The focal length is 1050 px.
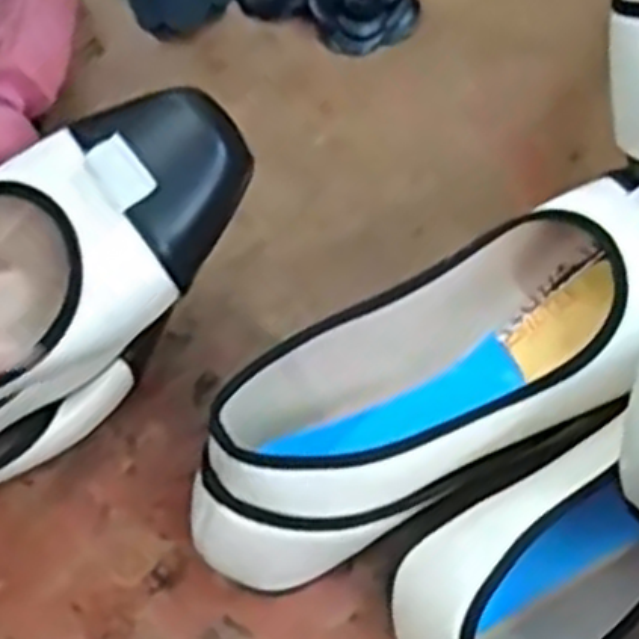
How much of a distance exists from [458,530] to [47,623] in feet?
0.623

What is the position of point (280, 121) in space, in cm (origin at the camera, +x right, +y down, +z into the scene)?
(-1.9, -10.2, 57.6)

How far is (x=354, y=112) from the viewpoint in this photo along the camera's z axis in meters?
0.570

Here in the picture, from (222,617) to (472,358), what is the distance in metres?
0.155

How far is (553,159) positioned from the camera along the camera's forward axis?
53.6 cm

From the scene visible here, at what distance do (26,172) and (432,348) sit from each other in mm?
172

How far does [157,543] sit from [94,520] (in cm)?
3.2

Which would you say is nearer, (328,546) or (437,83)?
(328,546)

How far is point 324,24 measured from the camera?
59.3 cm

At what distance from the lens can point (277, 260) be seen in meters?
0.538

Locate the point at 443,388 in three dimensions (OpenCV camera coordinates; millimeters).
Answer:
(52, 29, 441)

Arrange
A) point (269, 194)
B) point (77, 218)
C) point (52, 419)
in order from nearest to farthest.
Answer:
point (77, 218), point (52, 419), point (269, 194)

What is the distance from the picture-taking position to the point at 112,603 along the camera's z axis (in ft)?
1.512

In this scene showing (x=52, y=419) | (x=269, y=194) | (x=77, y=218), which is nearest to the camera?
(x=77, y=218)

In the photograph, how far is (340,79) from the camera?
58.5 cm

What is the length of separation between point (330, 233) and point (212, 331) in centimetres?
7.8

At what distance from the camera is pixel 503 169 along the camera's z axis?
53.9cm

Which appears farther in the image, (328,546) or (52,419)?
(52,419)

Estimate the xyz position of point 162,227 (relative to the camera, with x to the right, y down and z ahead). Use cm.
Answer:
(-5.6, -3.2, 40.2)

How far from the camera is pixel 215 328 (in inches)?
20.58

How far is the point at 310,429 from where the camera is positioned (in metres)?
0.443

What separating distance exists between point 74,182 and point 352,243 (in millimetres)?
173
